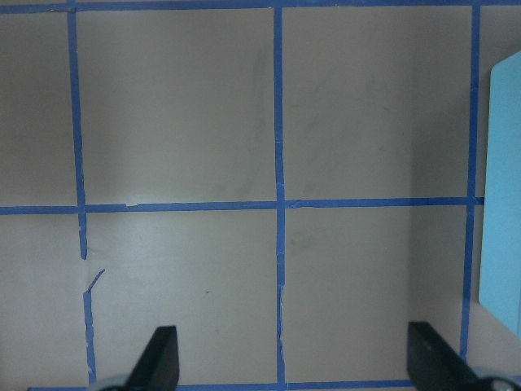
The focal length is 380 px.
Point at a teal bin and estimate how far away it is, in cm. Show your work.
Position in the image: (505, 187)
Opposite edges: (499, 62), (499, 321)
Size in pixels = 321 − 62 = 259 px
Real size ≈ 29.9 cm
Depth = focal length × real size / size in pixels = 380 × 29.9 / 259 = 43.9 cm
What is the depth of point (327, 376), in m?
0.492
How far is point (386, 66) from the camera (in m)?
0.450
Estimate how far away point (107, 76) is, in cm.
44.8
